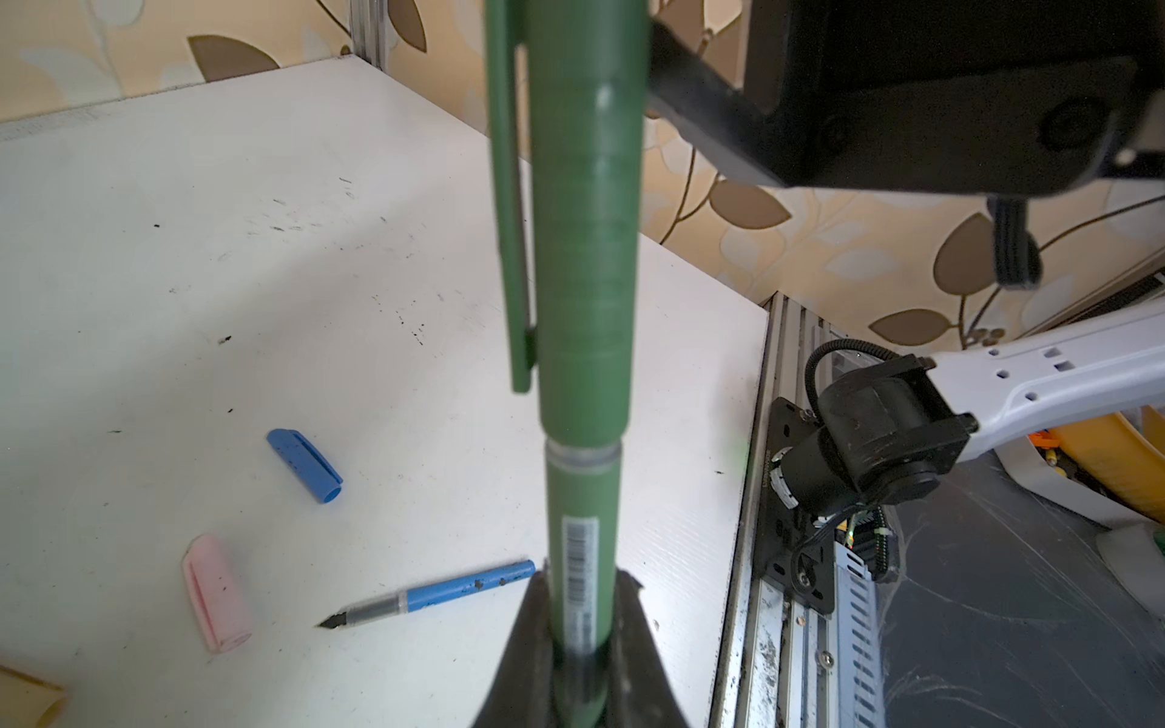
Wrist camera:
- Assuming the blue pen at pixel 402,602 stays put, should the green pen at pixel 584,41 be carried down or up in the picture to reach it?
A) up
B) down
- B) down
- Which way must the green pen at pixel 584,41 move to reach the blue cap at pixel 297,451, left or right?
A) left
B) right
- A) left
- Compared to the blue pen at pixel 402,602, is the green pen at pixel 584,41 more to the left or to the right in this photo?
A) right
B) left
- A) right
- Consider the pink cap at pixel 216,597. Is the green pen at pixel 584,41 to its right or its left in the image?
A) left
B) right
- B) right
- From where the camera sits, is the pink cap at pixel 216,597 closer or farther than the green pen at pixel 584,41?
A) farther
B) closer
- A) farther
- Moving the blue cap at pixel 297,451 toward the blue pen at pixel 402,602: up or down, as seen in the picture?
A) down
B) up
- A) down
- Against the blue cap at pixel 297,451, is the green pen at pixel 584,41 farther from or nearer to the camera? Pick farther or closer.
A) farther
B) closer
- B) closer
